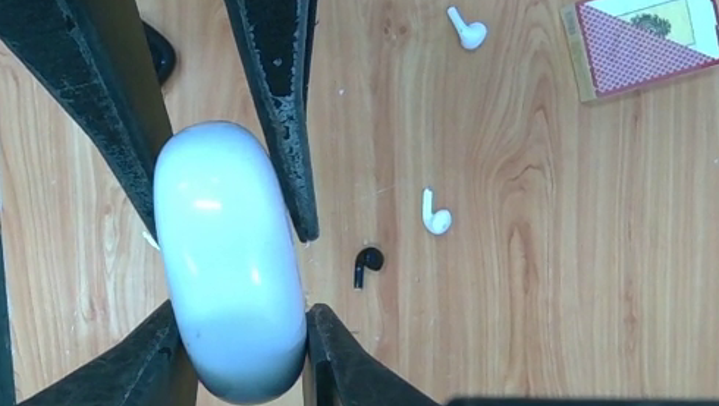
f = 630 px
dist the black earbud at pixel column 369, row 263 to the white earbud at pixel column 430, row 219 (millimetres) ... 52
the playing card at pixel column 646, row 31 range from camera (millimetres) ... 445
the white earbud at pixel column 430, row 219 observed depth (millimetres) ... 444
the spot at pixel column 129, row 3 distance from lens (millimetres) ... 137
